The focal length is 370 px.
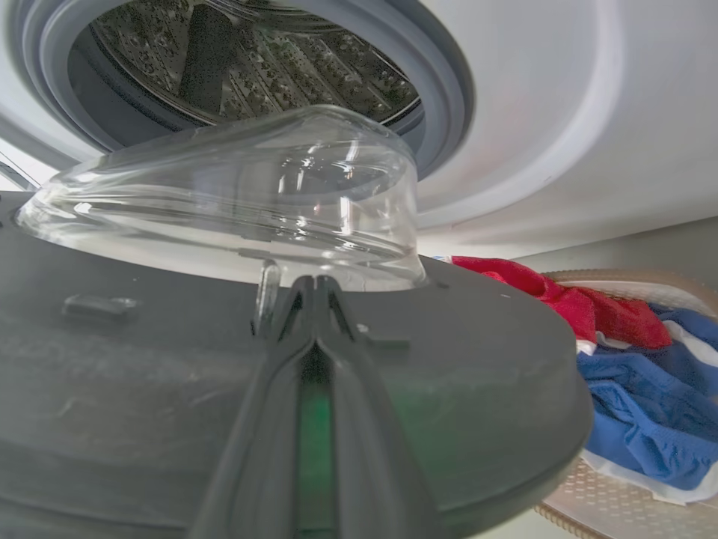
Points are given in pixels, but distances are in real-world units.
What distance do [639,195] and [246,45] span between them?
1.818ft

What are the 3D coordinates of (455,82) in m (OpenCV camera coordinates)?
(0.059, -0.115, 0.233)

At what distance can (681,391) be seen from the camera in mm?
389

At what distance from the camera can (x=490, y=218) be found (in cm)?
42.4

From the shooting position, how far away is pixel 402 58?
0.204 metres

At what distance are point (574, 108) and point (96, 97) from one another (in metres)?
0.357

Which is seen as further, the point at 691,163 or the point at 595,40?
the point at 691,163

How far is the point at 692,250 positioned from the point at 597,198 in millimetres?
162

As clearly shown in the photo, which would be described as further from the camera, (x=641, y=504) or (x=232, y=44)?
(x=232, y=44)

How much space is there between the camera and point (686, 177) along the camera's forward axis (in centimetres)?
30.8

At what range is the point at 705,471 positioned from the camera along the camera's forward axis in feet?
1.194

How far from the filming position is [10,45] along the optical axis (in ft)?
0.627

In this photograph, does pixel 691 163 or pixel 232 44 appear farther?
pixel 232 44

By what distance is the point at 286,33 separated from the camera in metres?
0.585

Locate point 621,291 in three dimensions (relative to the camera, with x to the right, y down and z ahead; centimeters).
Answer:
(27.1, 2.3, 41.6)

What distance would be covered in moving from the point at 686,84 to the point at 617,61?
40 mm

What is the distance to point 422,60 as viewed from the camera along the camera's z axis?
0.690 feet
